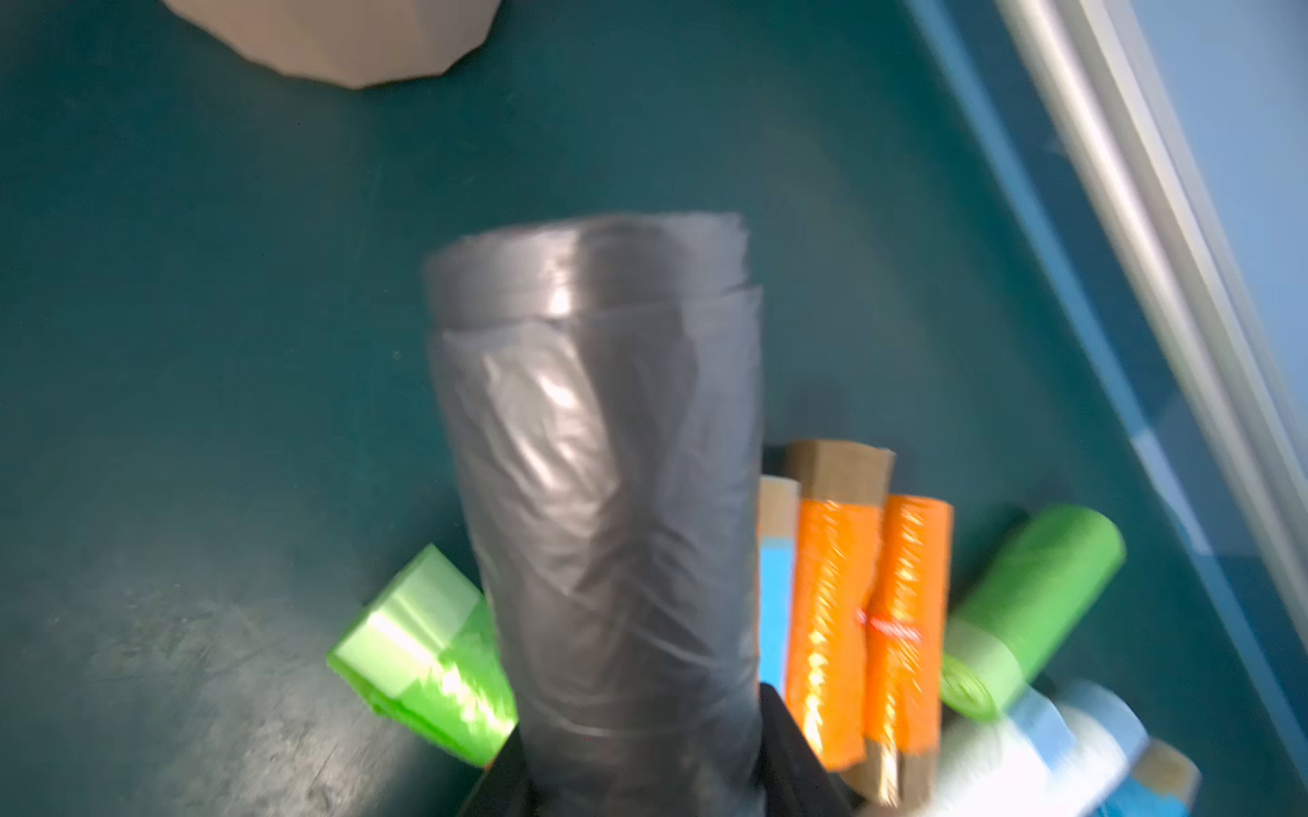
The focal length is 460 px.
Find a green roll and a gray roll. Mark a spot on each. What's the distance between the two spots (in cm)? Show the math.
Green roll: at (1051, 571), depth ≈ 26.6 cm
Gray roll: at (597, 376), depth ≈ 5.3 cm
Difference in the image plane ≈ 25.6 cm
Depth difference = 26.6 - 5.3 = 21.3 cm
Straight-line distance = √(difference in the image plane² + depth difference²) = √(25.6² + 21.3²) = 33.3 cm
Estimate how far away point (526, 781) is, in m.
0.070
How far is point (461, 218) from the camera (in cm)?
20.1
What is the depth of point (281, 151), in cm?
17.9
